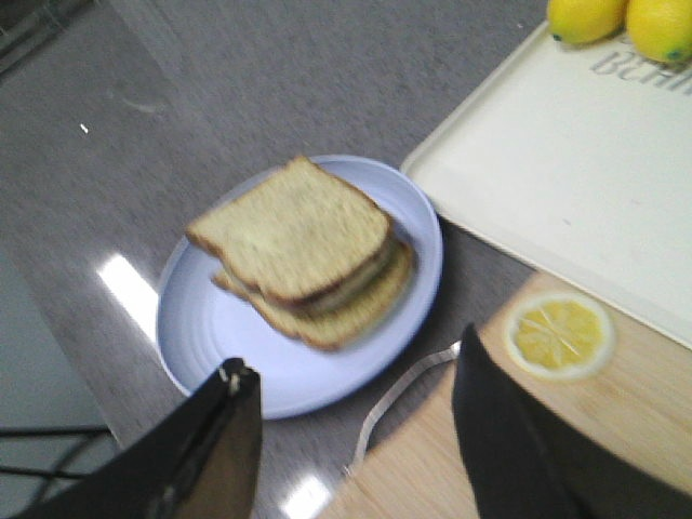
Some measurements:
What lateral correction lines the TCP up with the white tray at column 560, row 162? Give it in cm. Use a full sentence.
In the left-right direction, the white tray at column 560, row 162 is displaced from the claw by 15.7 cm to the right.
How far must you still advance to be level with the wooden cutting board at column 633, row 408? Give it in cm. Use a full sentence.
In the gripper's forward direction, the gap from the tips to the wooden cutting board at column 633, row 408 measures 13.6 cm.
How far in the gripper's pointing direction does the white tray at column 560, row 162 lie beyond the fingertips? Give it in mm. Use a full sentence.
For the fingertips to be even with the white tray at column 560, row 162, the arm must advance 298 mm.
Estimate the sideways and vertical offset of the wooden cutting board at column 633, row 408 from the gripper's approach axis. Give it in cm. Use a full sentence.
To line the gripper up with the wooden cutting board at column 633, row 408 in its own frame, it should move 14.8 cm to the right and 10.6 cm down.
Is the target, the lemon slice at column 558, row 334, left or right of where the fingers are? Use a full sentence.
In this image, the lemon slice at column 558, row 334 sits on the gripper's right.
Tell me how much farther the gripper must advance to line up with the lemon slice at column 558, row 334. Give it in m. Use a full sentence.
The lemon slice at column 558, row 334 lies ahead of the gripper tips, along the gripper axis, by 0.175 m.
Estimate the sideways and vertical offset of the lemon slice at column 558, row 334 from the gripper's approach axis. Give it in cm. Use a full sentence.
Aligning the claw with the lemon slice at column 558, row 334 in the gripper's frame takes 12.0 cm to the right and 8.5 cm down.
